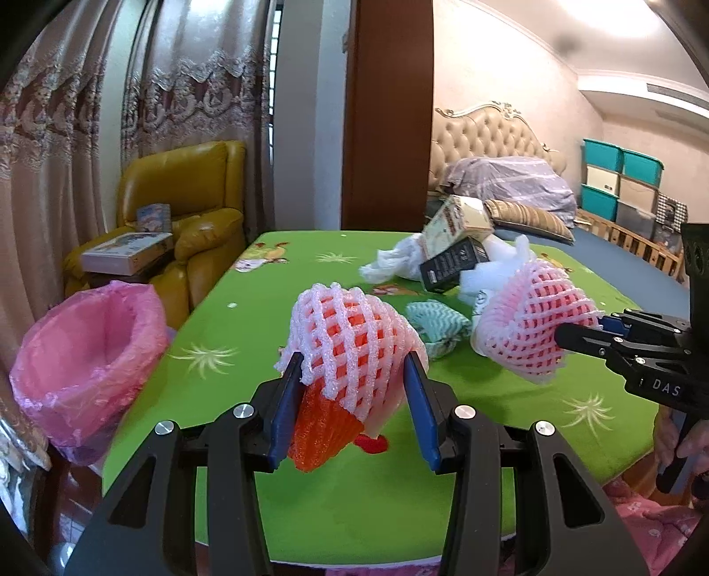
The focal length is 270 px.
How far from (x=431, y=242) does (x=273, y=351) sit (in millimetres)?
245

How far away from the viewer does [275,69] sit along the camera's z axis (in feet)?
3.657

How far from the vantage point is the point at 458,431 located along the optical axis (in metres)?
0.071

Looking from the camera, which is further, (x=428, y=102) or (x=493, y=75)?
(x=493, y=75)

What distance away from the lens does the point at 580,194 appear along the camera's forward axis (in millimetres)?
2515

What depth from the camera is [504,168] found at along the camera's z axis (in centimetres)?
158.8

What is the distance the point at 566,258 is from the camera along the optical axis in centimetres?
56.5

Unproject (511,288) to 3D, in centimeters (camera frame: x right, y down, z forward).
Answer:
(10.5, -0.3, 16.7)

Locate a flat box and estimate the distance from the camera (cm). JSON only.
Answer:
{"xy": [129, 257], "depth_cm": 71.2}

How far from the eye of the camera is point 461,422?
71 millimetres

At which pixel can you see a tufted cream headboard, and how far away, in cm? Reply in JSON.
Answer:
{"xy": [482, 132], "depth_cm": 183.9}

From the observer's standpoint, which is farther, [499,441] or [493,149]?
[493,149]

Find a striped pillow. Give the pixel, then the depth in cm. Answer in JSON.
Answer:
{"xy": [527, 219], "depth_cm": 126.6}

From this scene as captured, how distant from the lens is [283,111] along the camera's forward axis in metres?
1.255

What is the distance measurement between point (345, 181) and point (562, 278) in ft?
2.314

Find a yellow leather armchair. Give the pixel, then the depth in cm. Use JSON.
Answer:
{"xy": [186, 199], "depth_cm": 120.8}

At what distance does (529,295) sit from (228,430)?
176 mm

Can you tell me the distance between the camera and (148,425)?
0.160m

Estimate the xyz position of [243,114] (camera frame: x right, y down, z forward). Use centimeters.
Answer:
(-71.2, -111.5, 133.3)

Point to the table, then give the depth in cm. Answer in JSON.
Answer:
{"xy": [275, 319], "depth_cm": 30.8}

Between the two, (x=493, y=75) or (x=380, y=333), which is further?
(x=493, y=75)

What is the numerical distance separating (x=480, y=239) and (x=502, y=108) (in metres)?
2.484
